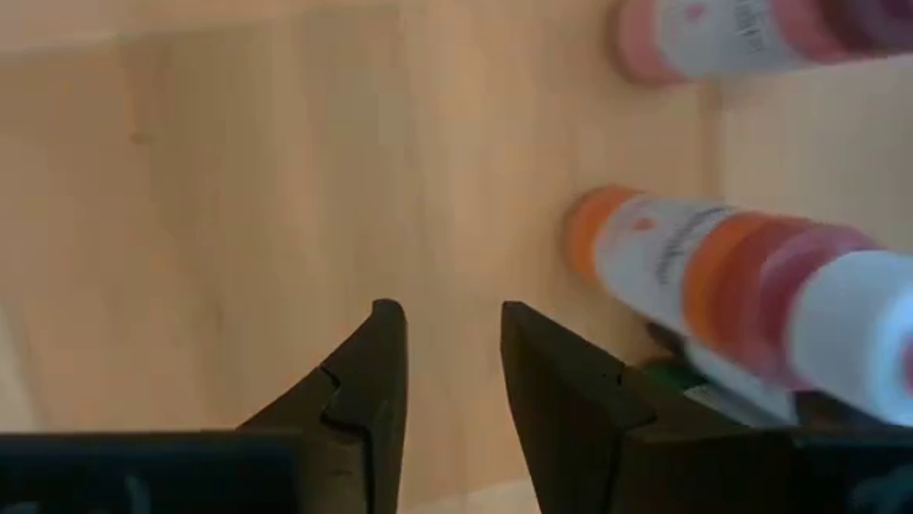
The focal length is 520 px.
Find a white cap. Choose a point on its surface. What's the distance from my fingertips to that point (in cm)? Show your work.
Where the fingertips would meet: at (455, 319), depth ≈ 10.9 cm
White cap: at (851, 314), depth ≈ 8.6 cm
Forward = object depth - fingertip depth = 8.6 - 10.9 = -2.3 cm
Right of the fingertips ≈ 6.5 cm
Down from the fingertips ≈ -0.4 cm
Straight-line distance = √(forward² + right² + down²) = √((-2.3)² + 6.5² + (-0.4)²) = 6.9 cm
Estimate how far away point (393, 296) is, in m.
0.167
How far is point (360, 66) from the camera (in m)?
0.153
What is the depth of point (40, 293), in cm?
14.7
